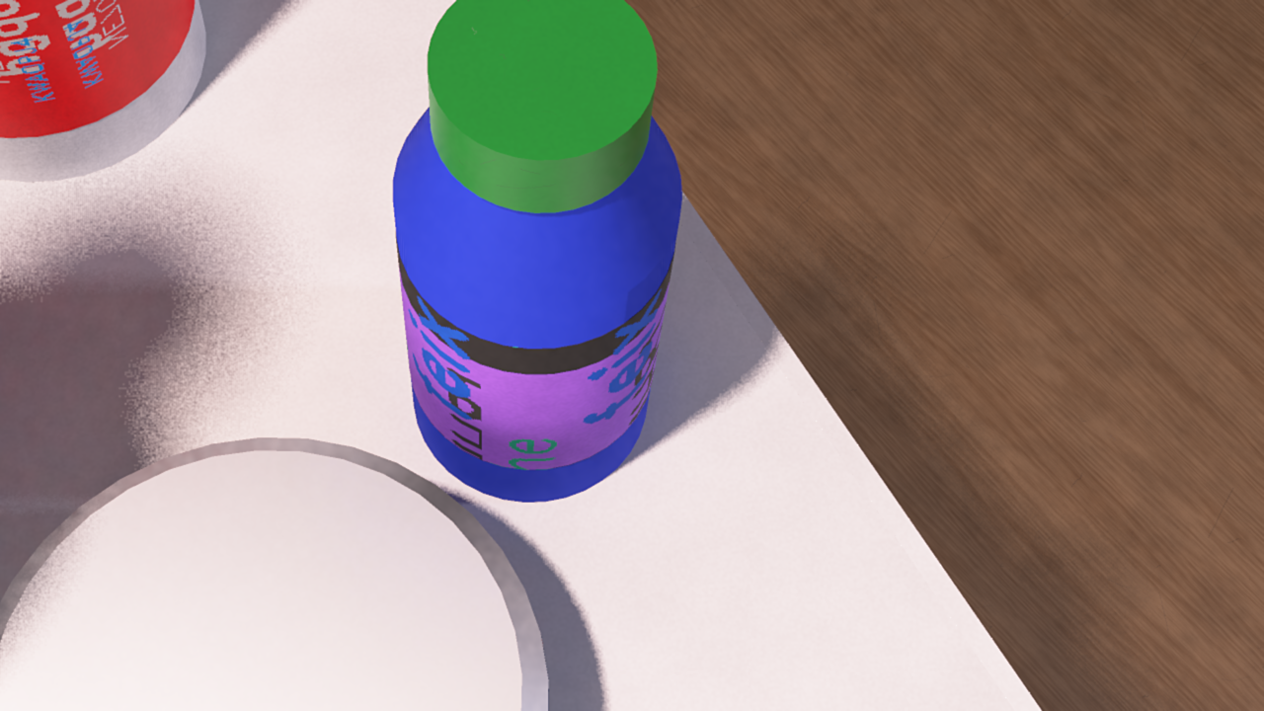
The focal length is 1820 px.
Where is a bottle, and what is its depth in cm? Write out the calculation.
Position in the image: (535, 243)
Edge pixels: (397, 251), (673, 251)
Apparent span = 673 - 397 = 276 px
Physical span ≈ 4.0 cm
Depth = focal length × physical span / apparent span = 1820 × 4.0 / 276 = 26.4 cm
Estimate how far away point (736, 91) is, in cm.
195.1
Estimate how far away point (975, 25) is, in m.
2.011
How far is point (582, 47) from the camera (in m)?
0.238
